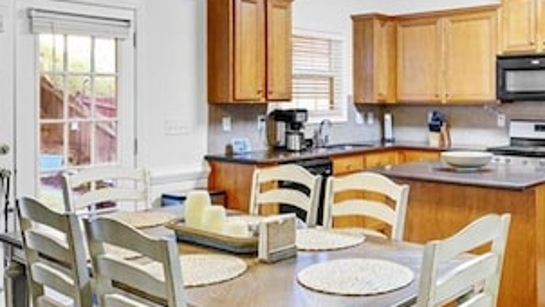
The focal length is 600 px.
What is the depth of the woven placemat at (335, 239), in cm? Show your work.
Edges: (295, 239), (365, 239)
Actual size: about 28.1 cm
Size in the image = 365 - 295 = 70 px
Depth = focal length * actual size / size in the image = 600 * 28.1 / 70 = 240.9 cm
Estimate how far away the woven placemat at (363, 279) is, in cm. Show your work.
Edges: (296, 277), (414, 277)
Actual size: about 38.0 cm
Size in the image = 414 - 296 = 118 px
Depth = focal length * actual size / size in the image = 600 * 38.0 / 118 = 193.2 cm
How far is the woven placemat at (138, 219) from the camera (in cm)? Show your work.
Edges: (116, 219), (174, 214)
Actual size: about 26.3 cm
Size in the image = sqrt((174 - 116)^2 + (219 - 214)^2) = 58 px
Depth = focal length * actual size / size in the image = 600 * 26.3 / 58 = 272.1 cm
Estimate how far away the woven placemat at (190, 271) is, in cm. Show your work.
Edges: (128, 263), (242, 259)
Actual size: about 38.1 cm
Size in the image = sqrt((242 - 128)^2 + (263 - 259)^2) = 114 px
Depth = focal length * actual size / size in the image = 600 * 38.1 / 114 = 200.5 cm
